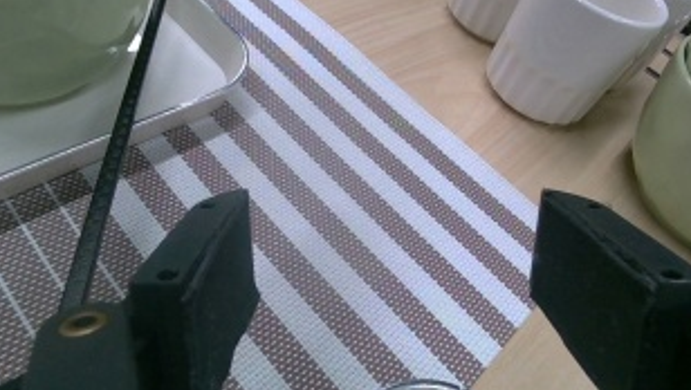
Depth to the spot at pixel (593, 191), please. A rough figure will do.

24 centimeters

How far off is the spot at pixel (342, 330) from whoever took this picture? A rough figure will do.

17 centimeters

Work out which of the spot at pixel (189, 119) and the spot at pixel (429, 10) is closer to the camera.

the spot at pixel (189, 119)

Please determine how far apart the spot at pixel (189, 119) and the spot at pixel (519, 319) are. A rough figure will do.

15 centimeters

Given the spot at pixel (476, 117) and the spot at pixel (519, 319), return the one closer to the camera.

the spot at pixel (519, 319)

how far away is the spot at pixel (409, 52) from the camera in this shot
A rough figure will do.

27 centimeters

